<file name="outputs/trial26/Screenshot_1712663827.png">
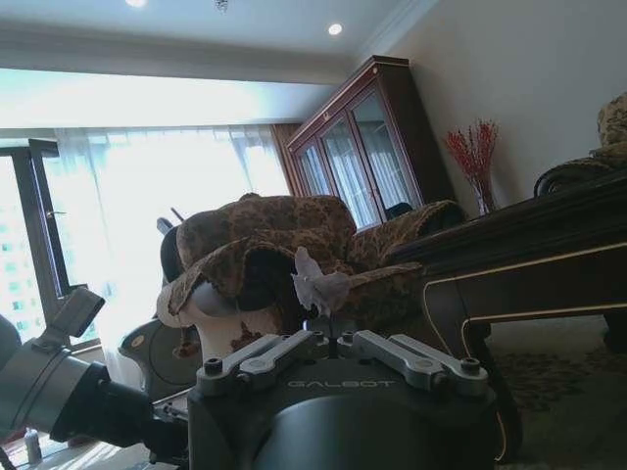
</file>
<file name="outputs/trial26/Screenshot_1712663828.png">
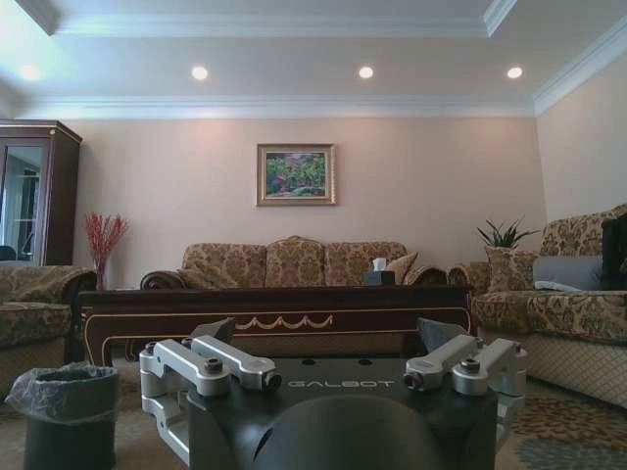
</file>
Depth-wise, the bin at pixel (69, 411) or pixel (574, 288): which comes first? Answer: The bin at pixel (69, 411).
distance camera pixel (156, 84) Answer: About 3.71 m.
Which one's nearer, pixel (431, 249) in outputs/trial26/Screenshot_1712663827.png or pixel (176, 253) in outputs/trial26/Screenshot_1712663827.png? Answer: Pixel (431, 249) in outputs/trial26/Screenshot_1712663827.png.
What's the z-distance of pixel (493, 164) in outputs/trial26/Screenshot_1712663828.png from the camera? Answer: About 3.98 m.
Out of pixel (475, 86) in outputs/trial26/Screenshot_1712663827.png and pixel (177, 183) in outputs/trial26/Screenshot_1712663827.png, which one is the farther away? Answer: Pixel (177, 183) in outputs/trial26/Screenshot_1712663827.png.
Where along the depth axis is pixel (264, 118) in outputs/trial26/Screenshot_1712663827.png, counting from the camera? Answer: About 4.17 m.
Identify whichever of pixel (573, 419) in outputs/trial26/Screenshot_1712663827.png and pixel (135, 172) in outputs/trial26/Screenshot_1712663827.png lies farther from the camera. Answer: Pixel (135, 172) in outputs/trial26/Screenshot_1712663827.png.
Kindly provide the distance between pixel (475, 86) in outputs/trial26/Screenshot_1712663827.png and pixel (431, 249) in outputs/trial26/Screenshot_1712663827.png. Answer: About 2.51 m.
